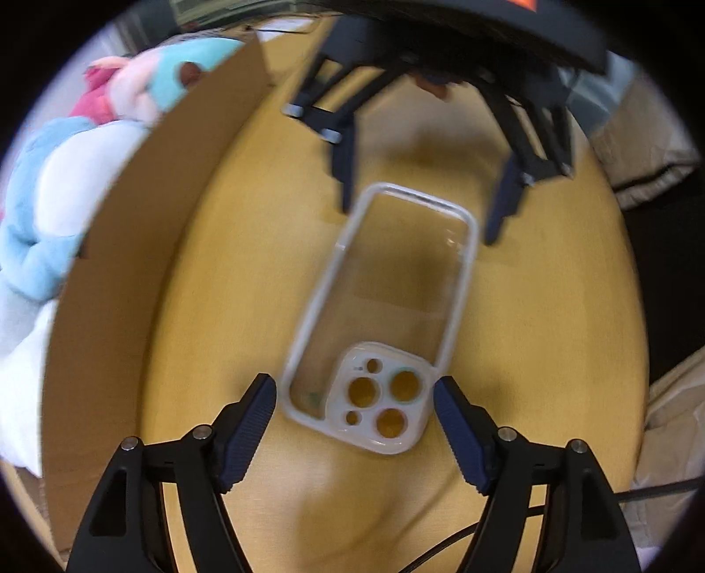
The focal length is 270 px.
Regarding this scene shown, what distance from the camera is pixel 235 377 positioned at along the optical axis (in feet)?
0.448

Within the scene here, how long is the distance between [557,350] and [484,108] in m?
0.233

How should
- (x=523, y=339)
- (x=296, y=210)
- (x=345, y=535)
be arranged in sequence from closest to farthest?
1. (x=345, y=535)
2. (x=523, y=339)
3. (x=296, y=210)

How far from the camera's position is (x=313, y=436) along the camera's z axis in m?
0.126

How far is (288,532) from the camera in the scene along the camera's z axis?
4.31 inches

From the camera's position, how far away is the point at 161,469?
0.178ft

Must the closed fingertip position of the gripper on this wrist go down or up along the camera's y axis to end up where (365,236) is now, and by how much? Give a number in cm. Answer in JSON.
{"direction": "up", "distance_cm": 7.4}

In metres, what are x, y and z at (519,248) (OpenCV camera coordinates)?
(0.110, -0.036, 0.151)

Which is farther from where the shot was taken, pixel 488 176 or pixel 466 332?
pixel 488 176

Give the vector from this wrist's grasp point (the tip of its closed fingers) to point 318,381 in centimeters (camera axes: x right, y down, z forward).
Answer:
(-1.7, 0.5, 0.5)

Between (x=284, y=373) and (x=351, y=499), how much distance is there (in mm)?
78

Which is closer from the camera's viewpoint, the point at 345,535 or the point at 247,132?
the point at 345,535

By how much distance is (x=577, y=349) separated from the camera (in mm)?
131

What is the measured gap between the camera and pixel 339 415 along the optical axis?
4.82 inches

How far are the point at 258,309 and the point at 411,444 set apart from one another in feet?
0.358

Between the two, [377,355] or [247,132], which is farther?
[247,132]

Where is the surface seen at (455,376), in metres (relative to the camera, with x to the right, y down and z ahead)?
(0.055, 0.038, 0.133)

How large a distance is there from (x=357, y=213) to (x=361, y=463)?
143 millimetres

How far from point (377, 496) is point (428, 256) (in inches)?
5.40

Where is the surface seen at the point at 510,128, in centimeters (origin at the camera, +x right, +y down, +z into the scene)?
(7.7, -8.5, 9.5)

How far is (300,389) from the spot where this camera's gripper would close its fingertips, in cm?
2.9

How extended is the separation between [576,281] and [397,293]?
0.134 meters

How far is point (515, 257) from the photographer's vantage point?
0.150 m

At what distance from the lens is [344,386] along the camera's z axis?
4.97 inches

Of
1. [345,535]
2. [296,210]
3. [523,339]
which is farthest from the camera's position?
[296,210]

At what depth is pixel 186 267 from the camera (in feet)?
0.516

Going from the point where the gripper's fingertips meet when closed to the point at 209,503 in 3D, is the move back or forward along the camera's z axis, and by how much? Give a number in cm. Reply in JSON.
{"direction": "back", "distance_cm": 8.7}
